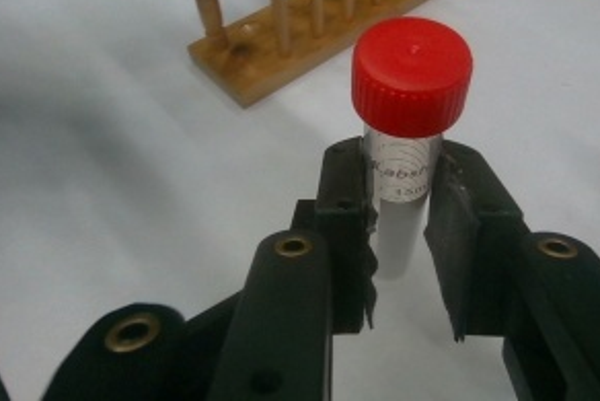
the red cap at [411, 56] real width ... 1.6 centimetres
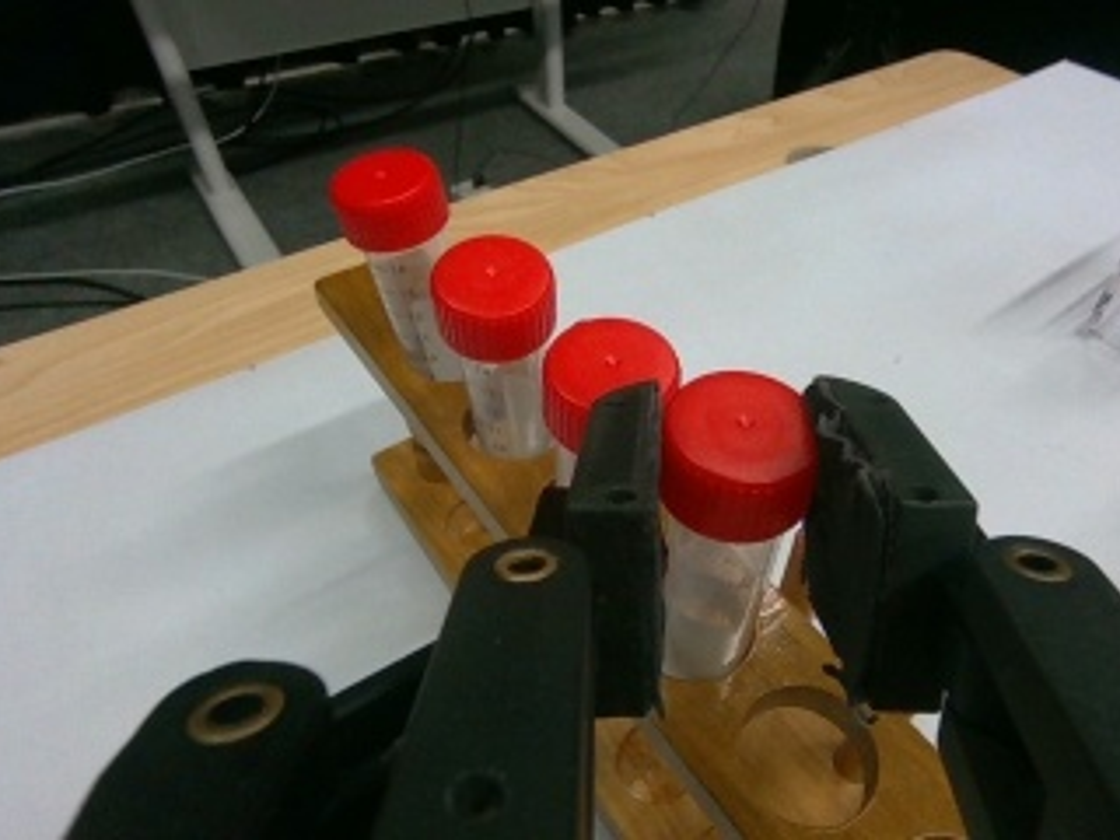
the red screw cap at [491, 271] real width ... 1.9 centimetres
